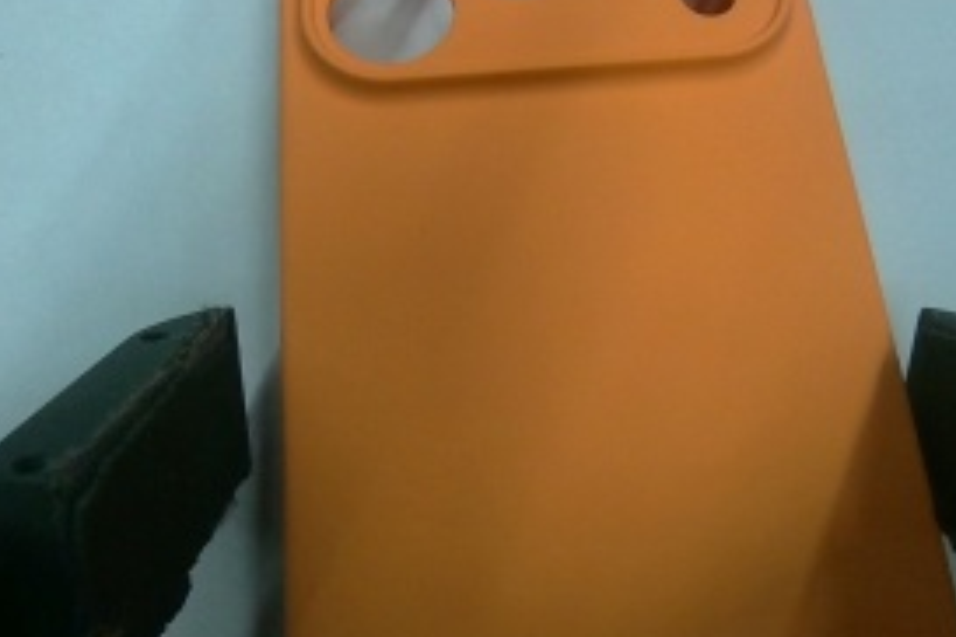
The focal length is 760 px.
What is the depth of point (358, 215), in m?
0.087
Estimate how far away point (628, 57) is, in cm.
9.1
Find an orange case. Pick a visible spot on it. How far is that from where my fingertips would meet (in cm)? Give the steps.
Where the fingertips would meet: at (569, 348), depth: about 11.4 cm
Orange case: at (614, 533), depth: about 7.7 cm
Forward = object depth - fingertip depth = 7.7 - 11.4 = -3.7 cm
Right of the fingertips: about 0.2 cm
Down from the fingertips: about 1.7 cm
Distance = sqrt(forward^2 + right^2 + down^2) = sqrt((-3.7)^2 + 0.2^2 + 1.7^2) = 4.1 cm
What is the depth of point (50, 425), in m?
0.063
